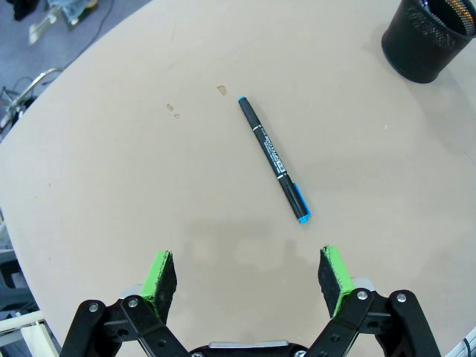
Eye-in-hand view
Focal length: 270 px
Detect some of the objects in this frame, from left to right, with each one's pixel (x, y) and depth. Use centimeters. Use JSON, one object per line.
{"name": "black marker pen", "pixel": [291, 190], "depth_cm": 23.7}
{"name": "black mesh pen holder", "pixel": [422, 37], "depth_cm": 17.3}

